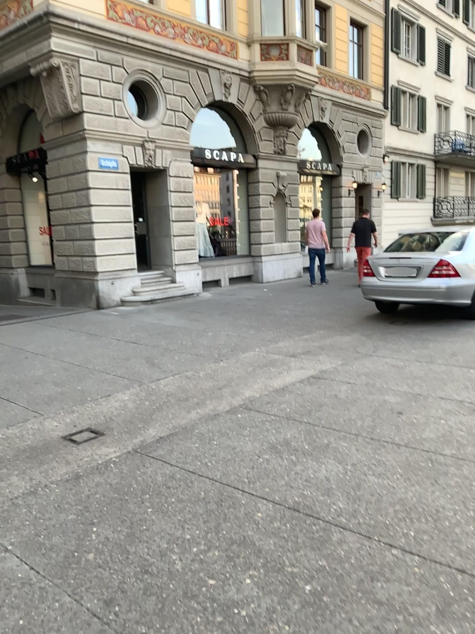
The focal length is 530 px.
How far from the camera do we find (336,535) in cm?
255

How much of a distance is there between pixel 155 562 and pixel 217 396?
8.14 ft

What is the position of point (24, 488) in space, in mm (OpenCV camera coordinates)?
(-1309, 1057, 3234)

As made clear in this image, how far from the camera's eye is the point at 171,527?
2695 millimetres

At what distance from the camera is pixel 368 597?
2117mm

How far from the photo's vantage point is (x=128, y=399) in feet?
16.2

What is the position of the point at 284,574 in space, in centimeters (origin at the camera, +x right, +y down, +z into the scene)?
(20, 112, 228)

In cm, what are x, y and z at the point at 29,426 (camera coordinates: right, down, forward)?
(-171, 91, 433)

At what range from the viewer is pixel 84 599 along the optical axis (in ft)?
7.21

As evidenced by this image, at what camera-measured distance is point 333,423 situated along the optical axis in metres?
4.02

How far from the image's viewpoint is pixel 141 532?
2.67 meters

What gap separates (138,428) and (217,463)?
979 millimetres

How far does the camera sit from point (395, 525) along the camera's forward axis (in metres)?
2.60

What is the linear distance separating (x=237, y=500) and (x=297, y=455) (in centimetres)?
68

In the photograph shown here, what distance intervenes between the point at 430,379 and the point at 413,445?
5.27ft

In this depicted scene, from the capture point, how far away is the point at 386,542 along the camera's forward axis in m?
2.46
